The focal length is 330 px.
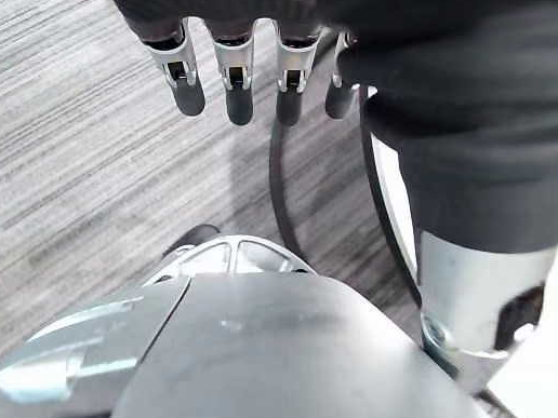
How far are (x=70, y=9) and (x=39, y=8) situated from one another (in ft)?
0.157

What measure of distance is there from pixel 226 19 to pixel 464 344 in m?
0.105

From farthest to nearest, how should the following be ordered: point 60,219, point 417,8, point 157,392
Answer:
point 60,219 > point 157,392 > point 417,8

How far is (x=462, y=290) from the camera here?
0.243 feet

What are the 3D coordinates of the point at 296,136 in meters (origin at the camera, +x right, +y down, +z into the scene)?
(0.033, -0.132, 0.593)

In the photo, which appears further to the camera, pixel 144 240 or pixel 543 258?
pixel 144 240

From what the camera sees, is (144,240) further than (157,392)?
Yes

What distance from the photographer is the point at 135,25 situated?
99mm

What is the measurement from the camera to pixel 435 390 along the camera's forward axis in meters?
0.092

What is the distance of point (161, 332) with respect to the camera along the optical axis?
125 mm

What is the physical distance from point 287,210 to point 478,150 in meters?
0.525

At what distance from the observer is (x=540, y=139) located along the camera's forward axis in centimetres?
5.1

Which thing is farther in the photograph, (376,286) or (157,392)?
(376,286)

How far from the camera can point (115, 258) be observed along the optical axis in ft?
1.703

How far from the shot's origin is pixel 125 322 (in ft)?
0.434

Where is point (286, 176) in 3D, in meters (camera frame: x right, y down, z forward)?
(0.013, -0.058, 0.582)

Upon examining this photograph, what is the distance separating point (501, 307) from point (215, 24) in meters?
0.119

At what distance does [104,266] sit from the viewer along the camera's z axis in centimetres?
51.5

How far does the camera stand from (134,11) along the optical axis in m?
0.089

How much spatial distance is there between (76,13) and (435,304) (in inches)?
27.07

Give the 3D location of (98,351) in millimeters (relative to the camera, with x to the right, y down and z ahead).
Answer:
(-66, 52, 121)

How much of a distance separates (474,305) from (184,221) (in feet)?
1.677

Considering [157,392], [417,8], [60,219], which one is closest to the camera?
[417,8]
